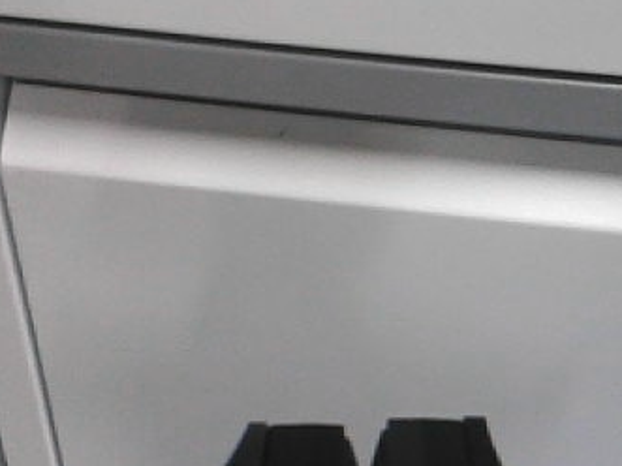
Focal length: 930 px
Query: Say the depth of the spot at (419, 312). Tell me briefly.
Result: Close to 282 millimeters.
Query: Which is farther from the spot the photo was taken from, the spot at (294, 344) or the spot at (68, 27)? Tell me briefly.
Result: The spot at (294, 344), it's more distant.
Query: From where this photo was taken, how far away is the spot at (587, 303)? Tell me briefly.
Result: Around 270 millimeters.
